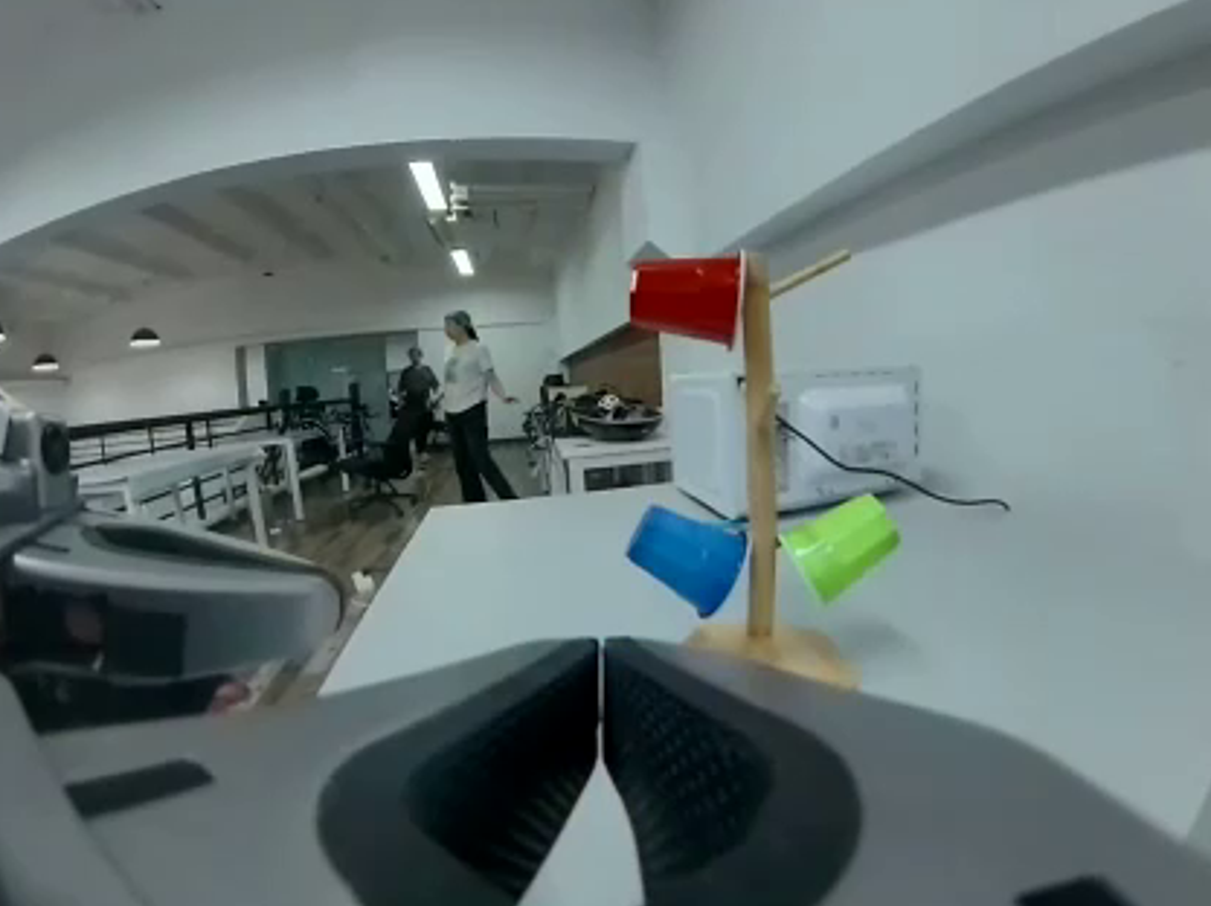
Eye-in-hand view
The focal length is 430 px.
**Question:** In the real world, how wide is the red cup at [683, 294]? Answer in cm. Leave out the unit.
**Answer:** 5.2

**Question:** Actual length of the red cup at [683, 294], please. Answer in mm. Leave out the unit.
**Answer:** 74

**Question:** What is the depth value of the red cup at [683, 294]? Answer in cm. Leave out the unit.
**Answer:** 28.7

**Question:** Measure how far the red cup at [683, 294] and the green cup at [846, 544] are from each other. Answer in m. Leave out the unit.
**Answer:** 0.211

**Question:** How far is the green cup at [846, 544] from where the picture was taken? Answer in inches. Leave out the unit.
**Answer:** 11.1

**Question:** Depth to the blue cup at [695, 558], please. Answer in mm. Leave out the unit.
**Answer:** 294

